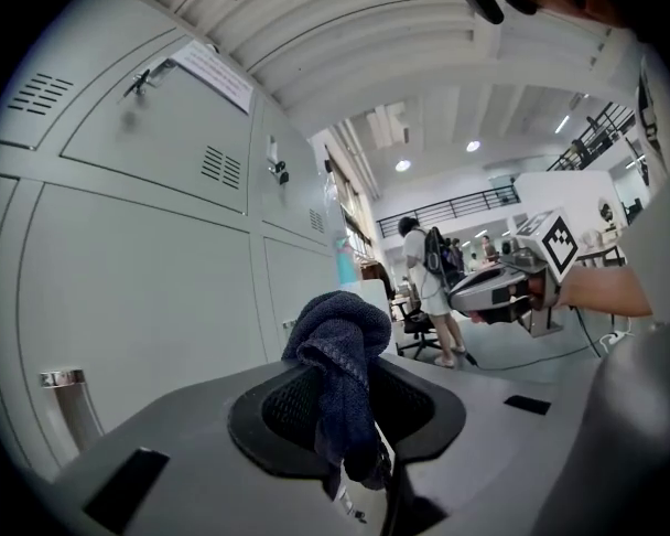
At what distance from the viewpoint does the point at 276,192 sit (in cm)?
33.8

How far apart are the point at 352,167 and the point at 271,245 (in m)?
5.389

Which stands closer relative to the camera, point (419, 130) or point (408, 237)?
point (408, 237)

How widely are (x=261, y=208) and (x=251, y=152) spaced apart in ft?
0.436

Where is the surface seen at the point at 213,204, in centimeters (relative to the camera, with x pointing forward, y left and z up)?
(19.8, 17.0, 9.0)

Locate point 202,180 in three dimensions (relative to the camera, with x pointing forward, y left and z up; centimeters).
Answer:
(18.4, 18.6, 12.4)

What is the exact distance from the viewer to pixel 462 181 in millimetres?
4763

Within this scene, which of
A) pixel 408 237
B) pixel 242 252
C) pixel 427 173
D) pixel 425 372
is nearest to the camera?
pixel 425 372

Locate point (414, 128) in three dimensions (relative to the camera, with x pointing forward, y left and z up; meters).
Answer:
(3.582, -2.179, 3.894)

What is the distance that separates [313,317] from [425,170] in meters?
7.114

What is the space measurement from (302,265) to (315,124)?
4.980 feet

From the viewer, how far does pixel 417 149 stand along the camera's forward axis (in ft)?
14.286

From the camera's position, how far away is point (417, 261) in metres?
1.496

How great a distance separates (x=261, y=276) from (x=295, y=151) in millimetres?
441

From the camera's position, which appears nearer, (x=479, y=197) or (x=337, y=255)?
(x=337, y=255)

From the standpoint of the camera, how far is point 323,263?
0.462m

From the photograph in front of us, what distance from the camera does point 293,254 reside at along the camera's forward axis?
348mm

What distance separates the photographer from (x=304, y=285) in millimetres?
357

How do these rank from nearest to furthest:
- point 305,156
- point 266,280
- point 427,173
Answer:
point 266,280 < point 305,156 < point 427,173

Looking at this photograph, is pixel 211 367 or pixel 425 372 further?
pixel 211 367

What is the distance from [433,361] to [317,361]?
7.041 feet

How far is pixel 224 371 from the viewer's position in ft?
0.516

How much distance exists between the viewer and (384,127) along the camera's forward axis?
142.37 inches
